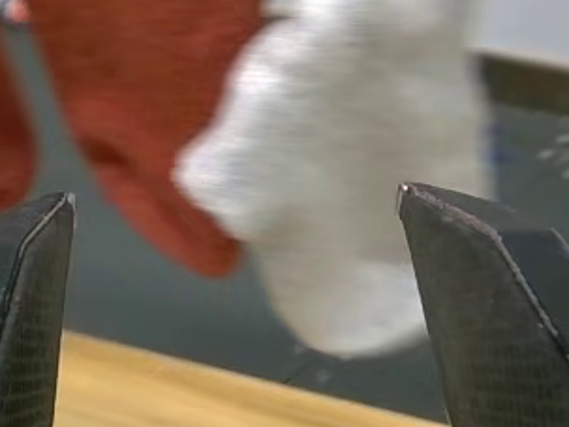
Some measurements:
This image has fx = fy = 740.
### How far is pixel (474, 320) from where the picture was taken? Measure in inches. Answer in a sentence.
In this image, the depth of pixel (474, 320) is roughly 3.4 in.

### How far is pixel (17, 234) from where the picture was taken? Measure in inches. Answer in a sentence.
In this image, the depth of pixel (17, 234) is roughly 3.0 in.

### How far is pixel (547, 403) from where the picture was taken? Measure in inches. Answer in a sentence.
In this image, the depth of pixel (547, 403) is roughly 2.8 in.

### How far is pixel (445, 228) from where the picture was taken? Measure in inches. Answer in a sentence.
In this image, the depth of pixel (445, 228) is roughly 3.7 in.

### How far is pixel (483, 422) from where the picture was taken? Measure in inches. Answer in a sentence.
In this image, the depth of pixel (483, 422) is roughly 3.3 in.

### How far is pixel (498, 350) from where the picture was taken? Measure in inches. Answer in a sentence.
In this image, the depth of pixel (498, 350) is roughly 3.1 in.

